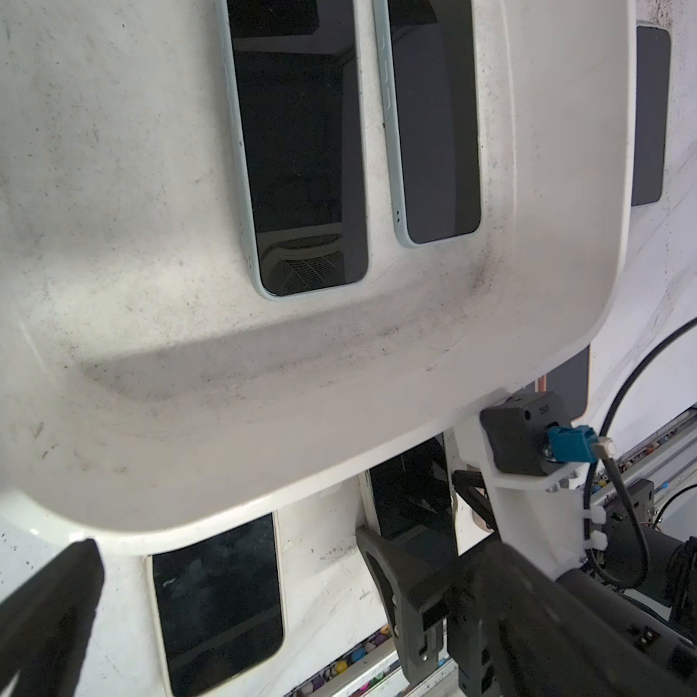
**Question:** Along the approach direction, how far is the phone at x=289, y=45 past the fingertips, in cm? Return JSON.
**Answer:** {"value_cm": 18.3}

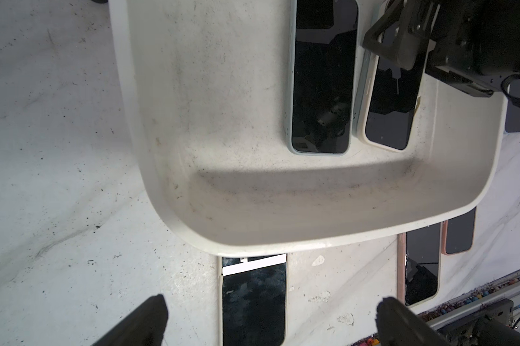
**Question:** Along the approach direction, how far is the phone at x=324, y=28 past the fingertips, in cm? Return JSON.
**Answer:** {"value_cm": 20.7}

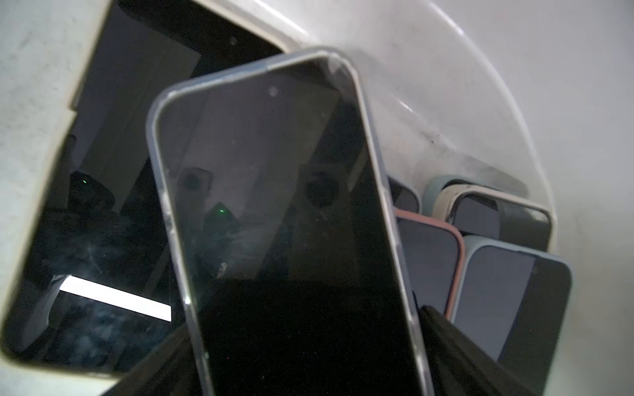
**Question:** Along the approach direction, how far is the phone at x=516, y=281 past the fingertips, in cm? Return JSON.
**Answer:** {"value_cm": 2.9}

